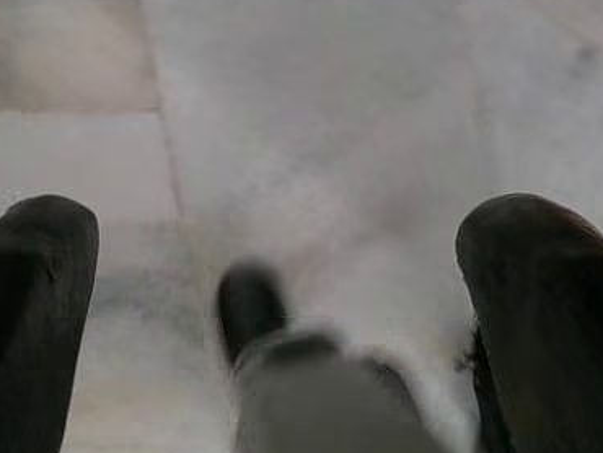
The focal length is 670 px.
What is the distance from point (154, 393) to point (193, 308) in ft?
0.293

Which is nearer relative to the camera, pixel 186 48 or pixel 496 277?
pixel 496 277

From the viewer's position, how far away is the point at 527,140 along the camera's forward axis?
2.260 ft

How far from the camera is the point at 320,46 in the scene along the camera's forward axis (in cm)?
65.9

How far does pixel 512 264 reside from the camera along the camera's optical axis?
91 millimetres

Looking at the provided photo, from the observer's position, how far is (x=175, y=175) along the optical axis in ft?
2.104

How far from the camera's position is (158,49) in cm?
63.9

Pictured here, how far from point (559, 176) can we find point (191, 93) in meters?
0.379

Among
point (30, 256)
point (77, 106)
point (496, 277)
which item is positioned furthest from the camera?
point (77, 106)

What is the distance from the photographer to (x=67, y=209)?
0.304 ft

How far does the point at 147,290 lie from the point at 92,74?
220mm

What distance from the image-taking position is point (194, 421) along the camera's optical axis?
64.5 centimetres

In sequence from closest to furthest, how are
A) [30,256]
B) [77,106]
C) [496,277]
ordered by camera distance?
[30,256], [496,277], [77,106]

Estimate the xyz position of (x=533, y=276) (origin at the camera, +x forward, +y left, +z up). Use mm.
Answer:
(84, -28, -6)

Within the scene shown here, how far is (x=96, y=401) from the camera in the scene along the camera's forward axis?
633 millimetres

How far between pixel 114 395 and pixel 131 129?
25.8 cm

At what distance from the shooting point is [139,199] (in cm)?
63.7

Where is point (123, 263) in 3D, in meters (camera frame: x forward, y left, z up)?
(0.635, 0.174, -0.036)

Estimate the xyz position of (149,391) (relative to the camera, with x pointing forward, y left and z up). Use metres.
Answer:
(0.639, 0.148, -0.159)

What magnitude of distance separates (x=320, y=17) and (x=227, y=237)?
0.238m

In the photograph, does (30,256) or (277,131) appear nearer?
(30,256)

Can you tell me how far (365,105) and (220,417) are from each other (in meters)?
0.338
